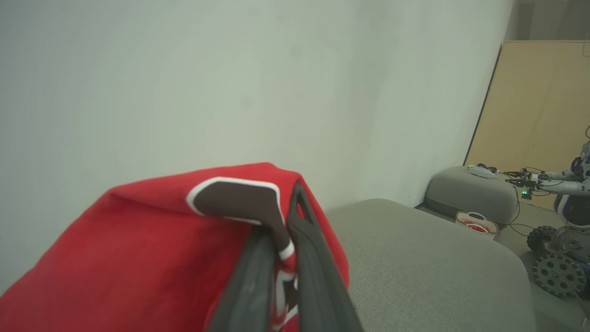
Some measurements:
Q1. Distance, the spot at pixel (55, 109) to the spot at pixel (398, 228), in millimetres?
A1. Just about 667 millimetres.

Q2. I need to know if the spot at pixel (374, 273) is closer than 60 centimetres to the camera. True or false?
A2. true

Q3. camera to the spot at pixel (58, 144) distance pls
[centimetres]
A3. 25.9 centimetres, roughly.

